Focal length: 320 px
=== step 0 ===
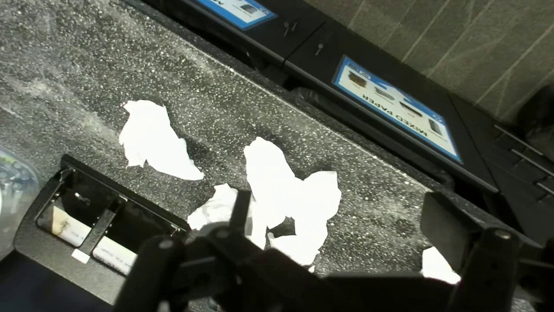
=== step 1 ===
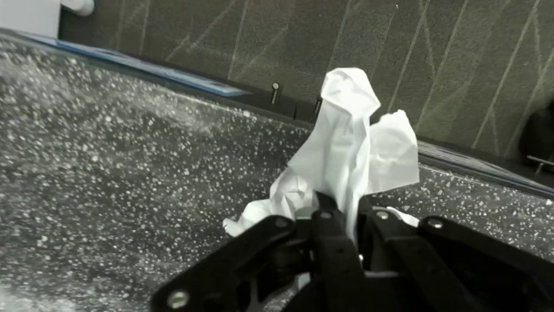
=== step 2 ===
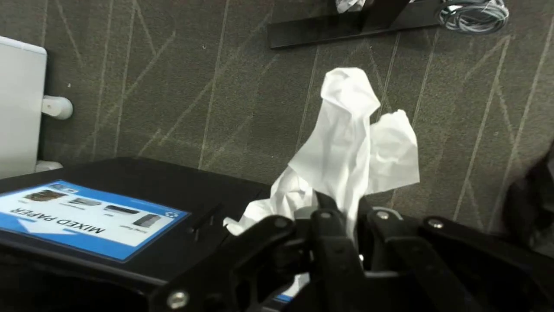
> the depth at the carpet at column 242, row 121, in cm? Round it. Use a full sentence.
The carpet at column 242, row 121 sits 104 cm from the camera.
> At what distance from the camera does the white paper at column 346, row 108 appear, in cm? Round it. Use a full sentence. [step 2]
The distance between the lens and the white paper at column 346, row 108 is 15 cm.
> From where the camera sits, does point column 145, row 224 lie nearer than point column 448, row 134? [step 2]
yes
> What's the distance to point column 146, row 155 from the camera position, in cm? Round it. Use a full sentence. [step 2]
The picture puts point column 146, row 155 at a depth of 110 cm.
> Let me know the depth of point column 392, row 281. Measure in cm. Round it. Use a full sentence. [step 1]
From the lens, point column 392, row 281 is about 9 cm away.
